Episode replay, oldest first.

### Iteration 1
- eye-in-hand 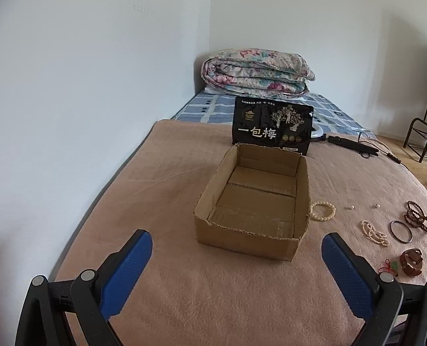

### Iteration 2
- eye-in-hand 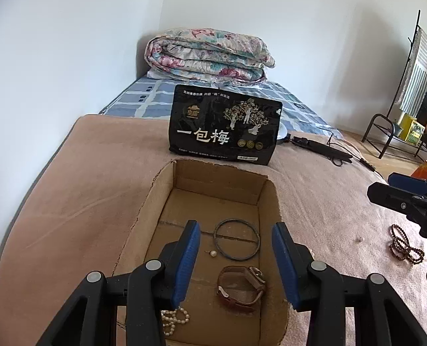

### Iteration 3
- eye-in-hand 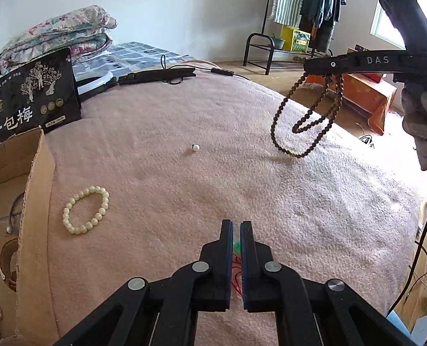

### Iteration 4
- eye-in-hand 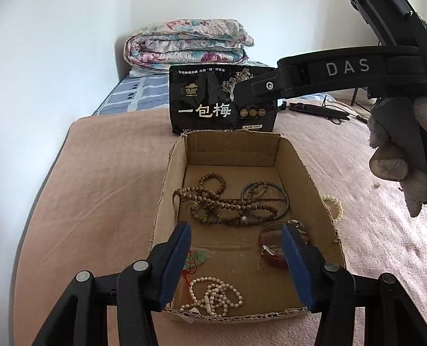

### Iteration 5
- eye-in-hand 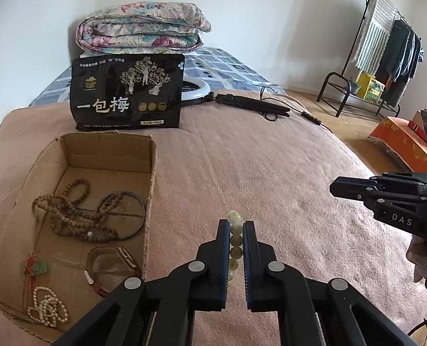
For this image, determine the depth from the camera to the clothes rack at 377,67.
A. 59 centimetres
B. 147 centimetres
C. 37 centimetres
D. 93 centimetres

B

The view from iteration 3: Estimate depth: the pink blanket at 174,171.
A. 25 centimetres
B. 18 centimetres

A

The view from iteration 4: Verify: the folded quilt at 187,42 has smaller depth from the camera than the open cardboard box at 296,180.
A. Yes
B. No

B

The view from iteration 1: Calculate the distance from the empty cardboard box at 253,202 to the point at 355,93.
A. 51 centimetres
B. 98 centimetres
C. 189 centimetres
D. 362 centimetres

C

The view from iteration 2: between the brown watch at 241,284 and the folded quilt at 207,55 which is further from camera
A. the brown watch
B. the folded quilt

B

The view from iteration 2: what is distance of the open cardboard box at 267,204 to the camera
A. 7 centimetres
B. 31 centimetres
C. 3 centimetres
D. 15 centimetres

B

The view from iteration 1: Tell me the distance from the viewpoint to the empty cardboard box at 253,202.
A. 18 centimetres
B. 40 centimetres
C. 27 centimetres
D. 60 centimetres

B

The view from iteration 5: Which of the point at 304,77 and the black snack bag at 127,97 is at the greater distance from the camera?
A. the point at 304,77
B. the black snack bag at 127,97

A

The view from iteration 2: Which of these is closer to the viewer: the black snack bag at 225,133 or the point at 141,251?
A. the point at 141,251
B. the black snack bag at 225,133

A

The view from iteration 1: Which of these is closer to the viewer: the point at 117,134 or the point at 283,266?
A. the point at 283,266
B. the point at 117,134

A

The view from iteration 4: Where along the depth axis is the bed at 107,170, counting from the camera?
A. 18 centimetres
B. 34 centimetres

B

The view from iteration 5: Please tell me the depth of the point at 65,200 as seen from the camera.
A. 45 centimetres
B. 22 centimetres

B

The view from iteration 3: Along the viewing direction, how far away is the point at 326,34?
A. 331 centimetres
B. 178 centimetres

B

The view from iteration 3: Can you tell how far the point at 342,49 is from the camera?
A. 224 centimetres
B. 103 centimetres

A

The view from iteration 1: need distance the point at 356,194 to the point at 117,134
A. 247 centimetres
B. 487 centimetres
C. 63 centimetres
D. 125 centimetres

C

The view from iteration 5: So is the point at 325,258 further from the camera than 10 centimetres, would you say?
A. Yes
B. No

A

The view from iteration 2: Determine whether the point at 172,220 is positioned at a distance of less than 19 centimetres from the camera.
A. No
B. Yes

A

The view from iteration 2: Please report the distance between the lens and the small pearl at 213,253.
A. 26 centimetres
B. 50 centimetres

A

